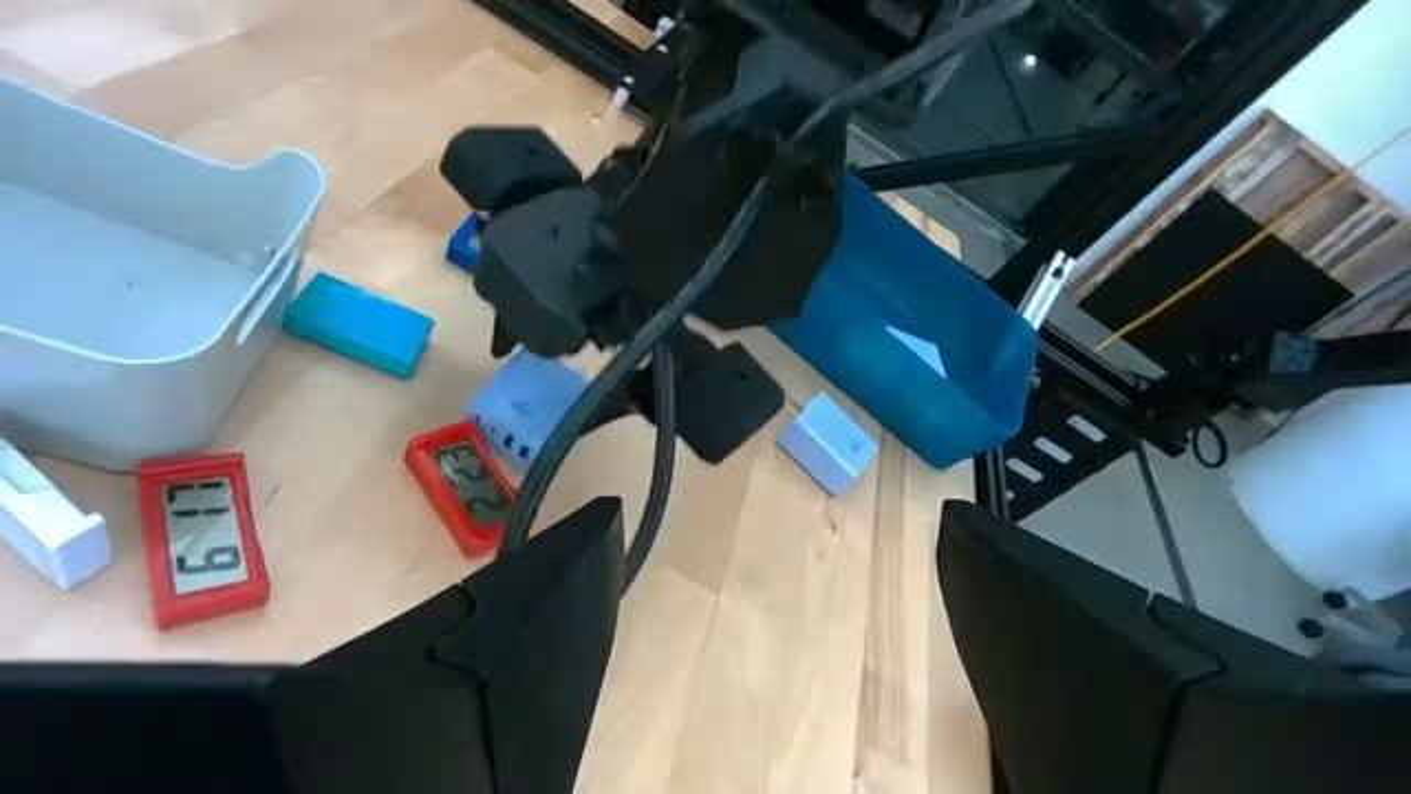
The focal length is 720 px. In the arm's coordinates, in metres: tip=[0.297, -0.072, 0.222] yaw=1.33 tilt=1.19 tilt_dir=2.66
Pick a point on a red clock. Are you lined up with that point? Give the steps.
Red clock: at (208, 574)
Where the gripper would land, going straight down: below the picture
Error right in the picture ≈ -0.100 m
Error up in the picture ≈ 0.074 m
Picture right, in the arm's axes = (cos(yaw), sin(yaw)) = (cos(1.33), sin(1.33)) = (0.238, 0.971)
Picture up, in the arm's axes = (-sin(yaw), cos(yaw)) = (-0.971, 0.238)
Move = error right × picture right + error up × picture up = -0.100 × (0.238, 0.971) + 0.074 × (-0.971, 0.238) = (-0.096, -0.079) m
New position = tip + move = (0.297, -0.072) + (-0.096, -0.079) = (0.201, -0.151) m
Length of the move = √((-0.096)² + (-0.079)²) = 0.124 m
Lined up (within 0.02 m)? 0.124 ≥ 0.02, so no
